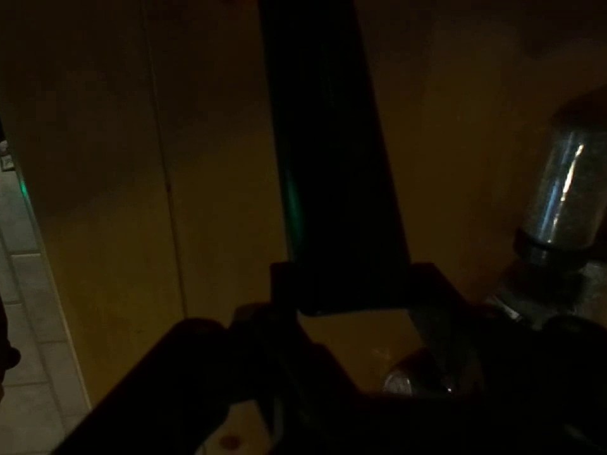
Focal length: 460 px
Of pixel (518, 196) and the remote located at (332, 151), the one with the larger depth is pixel (518, 196).
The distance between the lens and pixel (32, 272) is 51.0 in.
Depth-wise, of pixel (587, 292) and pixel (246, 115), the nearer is pixel (246, 115).
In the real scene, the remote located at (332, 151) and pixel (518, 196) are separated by 8.1 in, point to point.
